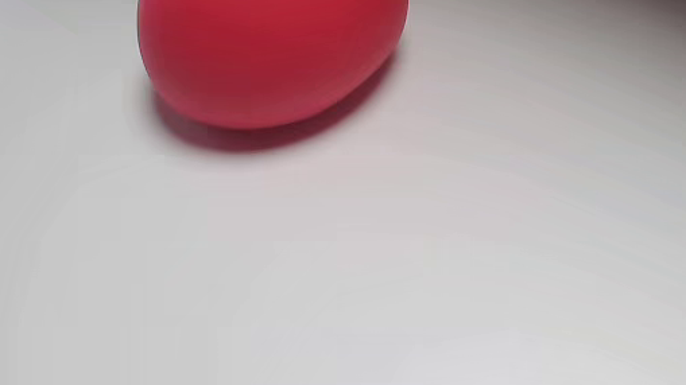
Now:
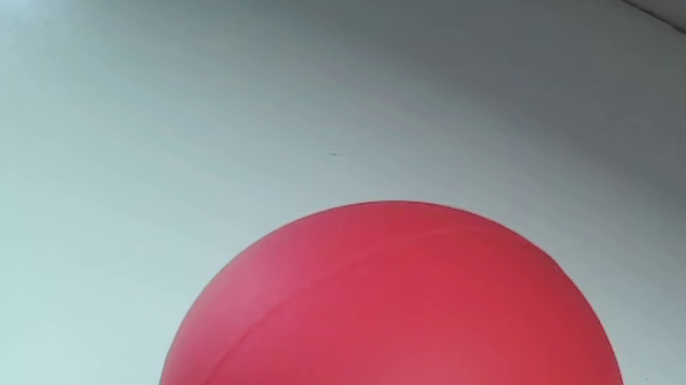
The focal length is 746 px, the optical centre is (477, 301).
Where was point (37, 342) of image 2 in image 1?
[62, 114]
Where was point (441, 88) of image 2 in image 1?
out of view
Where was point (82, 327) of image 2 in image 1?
[96, 99]
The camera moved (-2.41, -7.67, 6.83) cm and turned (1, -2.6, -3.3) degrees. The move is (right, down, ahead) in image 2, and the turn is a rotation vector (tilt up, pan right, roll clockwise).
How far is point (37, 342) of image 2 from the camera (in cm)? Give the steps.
Same point in image 1: (62, 114)
Lens distortion: too large to triangulate
Depth by eye ≈ 14.4 cm
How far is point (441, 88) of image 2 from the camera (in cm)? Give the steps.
Same point in image 1: out of view, so can't triangulate
Depth by eye ≈ 19.6 cm
